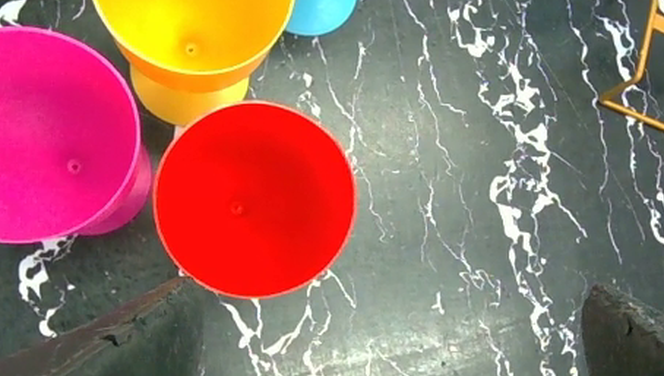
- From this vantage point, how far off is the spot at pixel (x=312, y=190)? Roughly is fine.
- It's 32 cm away.
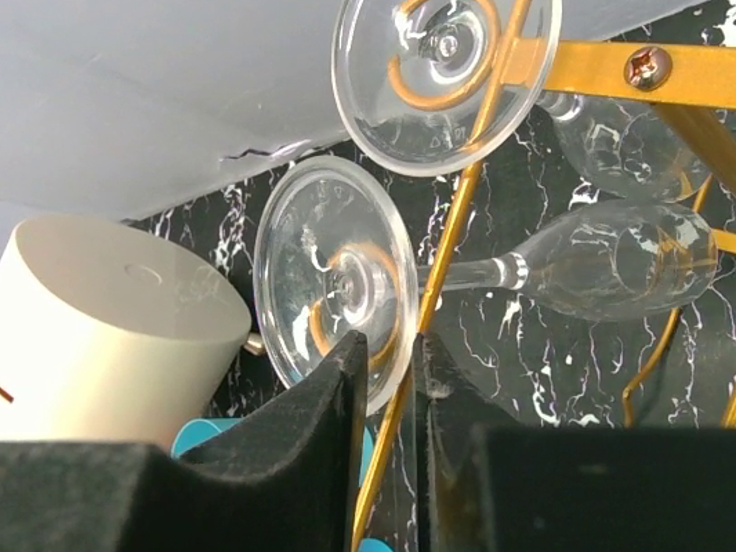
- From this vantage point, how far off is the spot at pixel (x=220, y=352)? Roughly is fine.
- It's 62 cm away.
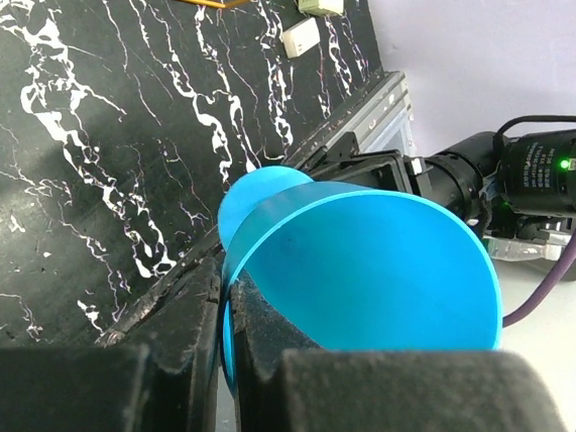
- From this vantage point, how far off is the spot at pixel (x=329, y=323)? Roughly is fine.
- It's 19 cm away.
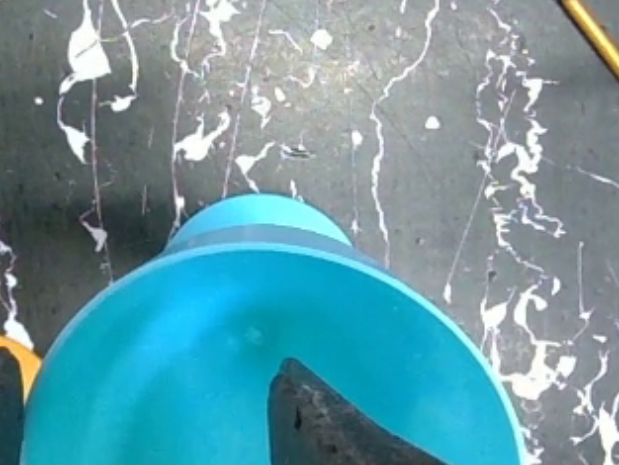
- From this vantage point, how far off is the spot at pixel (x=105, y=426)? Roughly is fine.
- It's 16 cm away.
